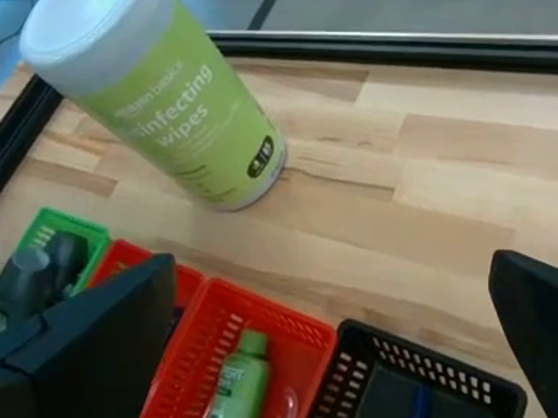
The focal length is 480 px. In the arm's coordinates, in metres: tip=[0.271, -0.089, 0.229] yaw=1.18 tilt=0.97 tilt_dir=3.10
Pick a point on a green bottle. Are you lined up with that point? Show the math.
Green bottle: pixel (241, 410)
Where the gripper would land if lowered vertically: (482, 398)
Error right in the image ≈ -0.159 m
Error up in the image ≈ 0.000 m
Image right, in the arm's axes = (cos(yaw), sin(yaw)) = (cos(1.18), sin(1.18)) = (0.381, 0.925)
Image up, in the arm's axes = (-sin(yaw), cos(yaw)) = (-0.925, 0.381)
Move = error right · image right + error up · image up = -0.159 · (0.381, 0.925) + 0.000 · (-0.925, 0.381) = (-0.061, -0.147) m
New position = tip + move = (0.271, -0.089) + (-0.061, -0.147) = (0.210, -0.236) m
Distance to move = √((-0.061)² + (-0.147)²) = 0.159 m
Lined up (within 0.02 m)? 0.159 ≥ 0.02, so no
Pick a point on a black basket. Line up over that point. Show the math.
Black basket: pixel (371, 347)
Where the gripper would land if lowered vertically: (482, 398)
Error right in the image ≈ -0.064 m
Error up in the image ≈ 0.034 m
Image right, in the arm's axes = (cos(yaw), sin(yaw)) = (cos(1.18), sin(1.18)) = (0.381, 0.925)
Image up, in the arm's axes = (-sin(yaw), cos(yaw)) = (-0.925, 0.381)
Move = error right · image right + error up · image up = -0.064 · (0.381, 0.925) + 0.034 · (-0.925, 0.381) = (-0.056, -0.046) m
New position = tip + move = (0.271, -0.089) + (-0.056, -0.046) = (0.215, -0.135) m
Distance to move = √((-0.056)² + (-0.046)²) = 0.072 m
Lined up before moving (within 0.02 m)? 0.072 ≥ 0.02, so no
